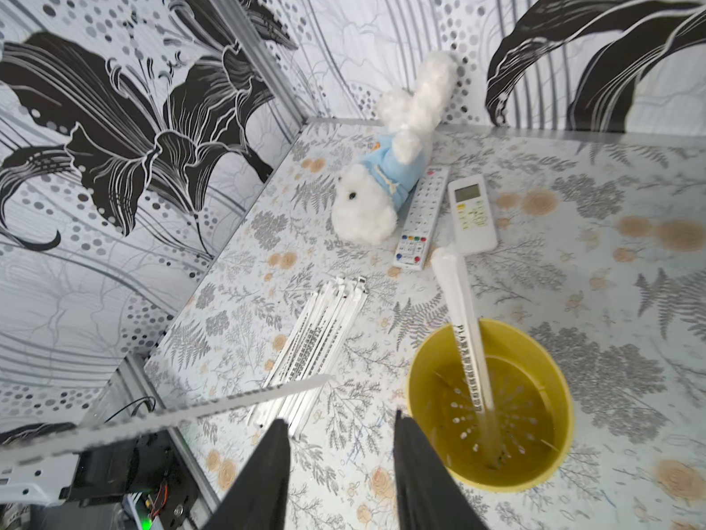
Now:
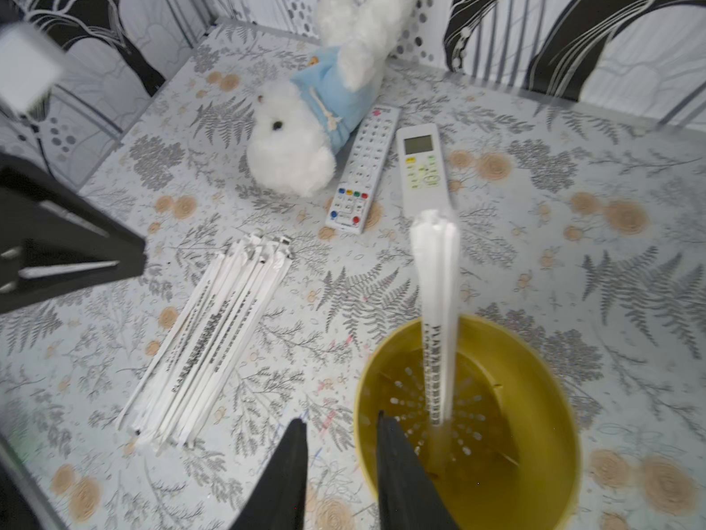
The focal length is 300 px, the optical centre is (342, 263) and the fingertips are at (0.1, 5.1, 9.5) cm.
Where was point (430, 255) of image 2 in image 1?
[445, 280]
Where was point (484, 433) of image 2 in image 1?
[535, 434]
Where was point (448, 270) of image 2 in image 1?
[460, 289]
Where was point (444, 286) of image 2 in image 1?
[459, 301]
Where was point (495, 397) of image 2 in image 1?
[541, 400]
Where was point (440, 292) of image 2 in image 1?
[458, 306]
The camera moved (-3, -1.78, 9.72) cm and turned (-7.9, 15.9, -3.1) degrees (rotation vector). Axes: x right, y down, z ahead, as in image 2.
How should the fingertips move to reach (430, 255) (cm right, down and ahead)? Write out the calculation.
In image 1: (445, 280)
Lens distortion: small
Corrected for the turn = (445, 280) rotated by (7.9, -15.9, 3.1) degrees = (358, 242)
Shift in x = 358 − 430 = -72 px
Pixels from centre = 358 − 342 = 16 px
Depth = (focal length × move right − pixels from centre × move ahead) ÷ shift = (300 × (-3) − 16 × 9.72) ÷ (-72) = (-900 − 155.52) ÷ (-72) = -1055.52 ÷ (-72) = 14.7 cm
Right of the camera = (x − centre x) × depth ÷ focal length = (430 − 342) × 14.7 ÷ 300 = 4.3 cm
Down from the camera = (y − centre y) × depth ÷ focal length = (255 − 263) × 14.7 ÷ 300 = -0.4 cm
From the fingertips = (right, down, depth) − fingertips = (4.3, -0.4, 14.7) − (0.1, 5.1, 9.5) = (4.2, -5.5, 5.2) cm
Would the fingertips close on that exact spot? no
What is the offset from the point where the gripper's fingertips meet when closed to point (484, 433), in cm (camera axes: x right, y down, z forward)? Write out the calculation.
In image 1: (535, 434)
Lens distortion: small
Corrected for the turn = (535, 434) rotated by (7.9, -15.9, 3.1) degrees = (419, 373)
Shift in x = 419 − 484 = -65 px
Pixels from centre = 419 − 342 = 77 px
Depth = (focal length × move right − pixels from centre × move ahead) ÷ shift = (300 × (-3) − 77 × 9.72) ÷ (-65) = (-900 − 748.44) ÷ (-65) = -1648.44 ÷ (-65) = 25.4 cm
Right of the camera ≈ 12.0 cm
Down from the camera ≈ 13.5 cm
From the fingertips = (right, down, depth) − fingertips = (12.0, 13.5, 25.4) − (0.1, 5.1, 9.5) = (11.9, 8.4, 15.9) cm
Would the fingertips close on that exact spot? no
